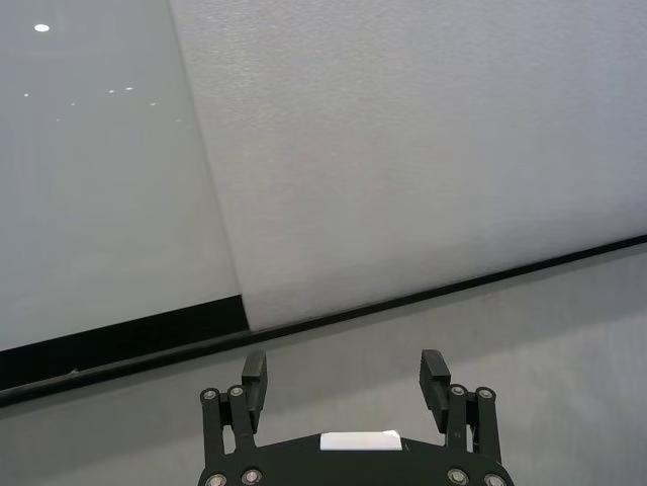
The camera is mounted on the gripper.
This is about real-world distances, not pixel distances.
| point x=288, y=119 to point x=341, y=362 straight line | 29.6 cm |
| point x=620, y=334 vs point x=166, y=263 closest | point x=166, y=263 |
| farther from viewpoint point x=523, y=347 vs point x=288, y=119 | point x=523, y=347 |
